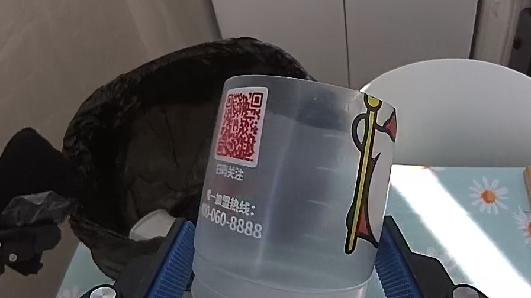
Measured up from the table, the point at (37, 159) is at 10.2 inches.
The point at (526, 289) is 0.0 inches above the table.
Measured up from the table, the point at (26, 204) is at 9.9 inches.
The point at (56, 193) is 9.7 inches above the table.
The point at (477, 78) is 2.2 inches above the table.
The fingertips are 10.2 inches off the table.
